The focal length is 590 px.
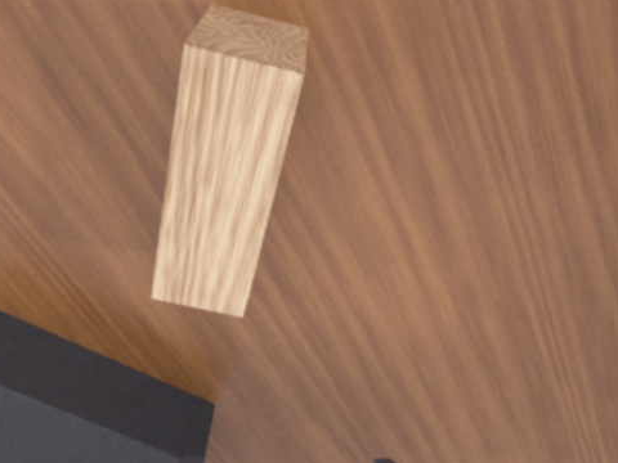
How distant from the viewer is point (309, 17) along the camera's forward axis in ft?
0.69

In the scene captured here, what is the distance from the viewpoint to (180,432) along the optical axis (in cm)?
29.3

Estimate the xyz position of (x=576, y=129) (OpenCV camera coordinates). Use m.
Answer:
(0.102, -0.039, 0.231)

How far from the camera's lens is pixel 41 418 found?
0.27 metres

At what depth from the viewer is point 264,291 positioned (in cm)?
27.7

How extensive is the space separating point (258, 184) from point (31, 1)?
10.7 cm

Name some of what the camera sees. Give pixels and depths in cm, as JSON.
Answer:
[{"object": "box", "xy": [30, 446], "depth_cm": 27.9}, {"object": "block", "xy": [225, 156], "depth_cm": 18.3}]

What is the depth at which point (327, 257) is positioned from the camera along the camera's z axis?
266mm

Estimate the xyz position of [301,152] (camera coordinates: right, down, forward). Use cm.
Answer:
(-0.3, -3.2, 23.8)

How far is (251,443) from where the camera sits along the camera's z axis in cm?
33.7

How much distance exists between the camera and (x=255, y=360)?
0.30 m

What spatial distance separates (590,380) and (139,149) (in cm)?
24.7

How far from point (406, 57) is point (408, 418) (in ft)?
0.65

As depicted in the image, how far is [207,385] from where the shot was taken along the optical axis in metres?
0.31

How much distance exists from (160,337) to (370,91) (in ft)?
0.53
